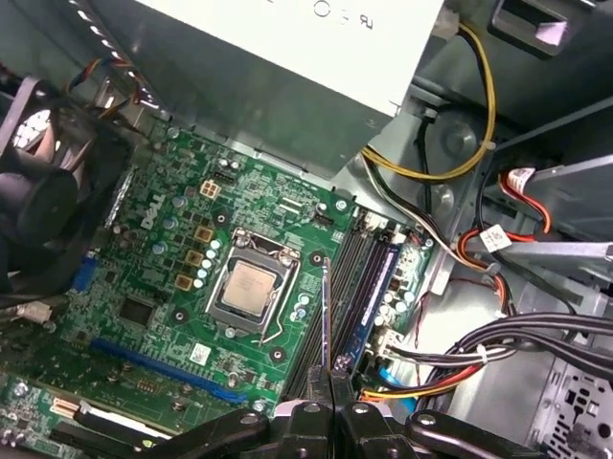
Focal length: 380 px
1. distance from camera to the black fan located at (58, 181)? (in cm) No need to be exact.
17 cm
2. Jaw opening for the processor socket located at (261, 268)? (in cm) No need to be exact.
5 cm
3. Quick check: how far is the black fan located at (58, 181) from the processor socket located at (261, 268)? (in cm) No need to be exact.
14 cm
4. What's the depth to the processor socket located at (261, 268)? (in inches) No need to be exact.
11 in
